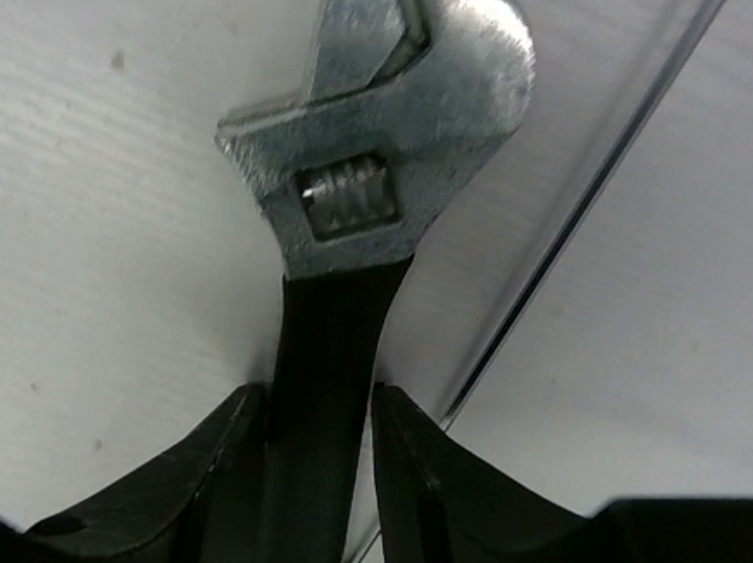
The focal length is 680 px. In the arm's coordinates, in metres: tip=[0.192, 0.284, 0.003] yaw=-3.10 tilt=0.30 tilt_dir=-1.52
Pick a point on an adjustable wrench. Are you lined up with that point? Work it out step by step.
Adjustable wrench: pixel (419, 78)
Going straight down, the gripper lands at: (316, 398)
Gap right in the image ≈ 0.018 m
Gap up in the image ≈ 0.070 m
Image right, in the arm's axes = (cos(yaw), sin(yaw)) = (cos(-3.10), sin(-3.10)) = (-0.999, -0.042)
Image up, in the arm's axes = (-sin(yaw), cos(yaw)) = (0.042, -0.999)
Move = gap right · image right + gap up · image up = 0.018 · (-0.999, -0.042) + 0.070 · (0.042, -0.999) = (-0.015, -0.071) m
Target = tip + move = (0.192, 0.284) + (-0.015, -0.071) = (0.177, 0.213) m
Distance to move = √((-0.015)² + (-0.071)²) = 0.073 m
Lined up (within 0.02 m)? 0.073 ≥ 0.02, so no
